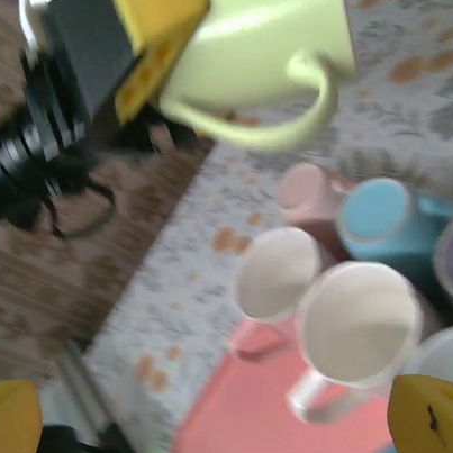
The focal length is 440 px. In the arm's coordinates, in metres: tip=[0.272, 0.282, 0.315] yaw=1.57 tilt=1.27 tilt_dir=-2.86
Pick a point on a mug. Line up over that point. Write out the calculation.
Mug: pixel (265, 26)
Spot straight below the gripper: right of the picture
Offset right in the picture ≈ 0.028 m (measured in the arm's xy plane; from this camera angle, the point appears left of the landing spot)
Offset up in the picture ≈ 0.146 m
Picture right, in the arm's axes = (cos(yaw), sin(yaw)) = (cos(1.57), sin(1.57)) = (0.001, 1.000)
Picture up, in the arm's axes = (-sin(yaw), cos(yaw)) = (-1.000, 0.001)
Move = offset right × picture right + offset up × picture up = 0.028 × (0.001, 1.000) + 0.146 × (-1.000, 0.001) = (-0.146, 0.028) m
New position = tip + move = (0.272, 0.282) + (-0.146, 0.028) = (0.126, 0.310) m
Distance to move = √((-0.146)² + 0.028²) = 0.149 m
Already lined up (within 0.02 m)? 0.149 ≥ 0.02, so no
